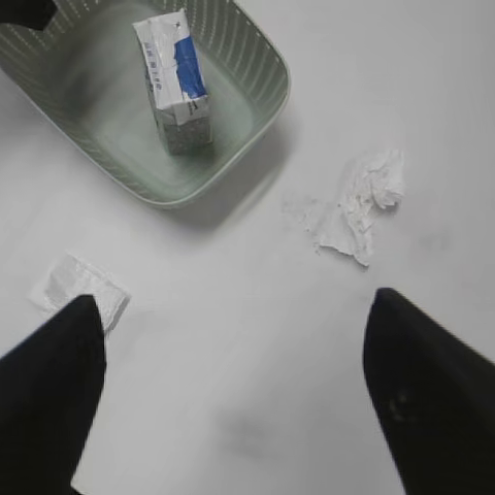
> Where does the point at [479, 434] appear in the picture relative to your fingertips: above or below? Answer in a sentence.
The point at [479, 434] appears below the fingertips in the picture.
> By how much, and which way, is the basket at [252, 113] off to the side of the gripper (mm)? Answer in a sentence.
The side offset from the fingertips to the basket at [252, 113] works out to 18 mm to the right.
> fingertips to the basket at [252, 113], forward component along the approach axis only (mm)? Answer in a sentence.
Counting only the direction the gripper points, the basket at [252, 113] is ahead of the jaw tips by 337 mm.
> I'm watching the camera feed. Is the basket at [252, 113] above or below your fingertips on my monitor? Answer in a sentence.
The basket at [252, 113] appears above the fingertips in the photo.
